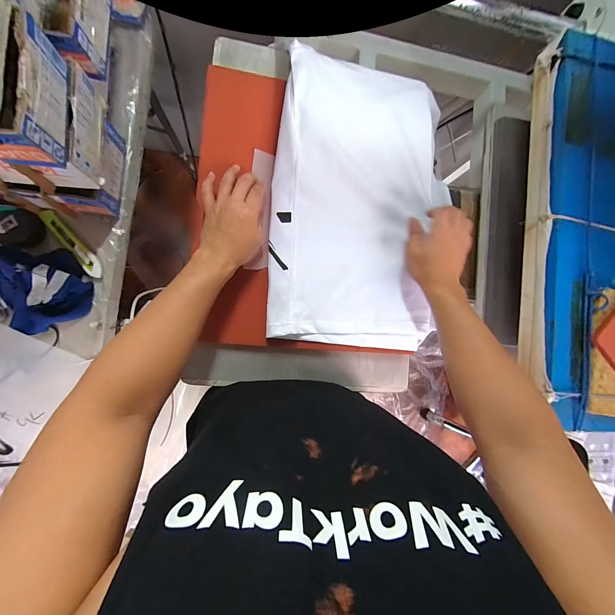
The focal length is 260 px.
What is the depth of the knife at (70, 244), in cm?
49.9
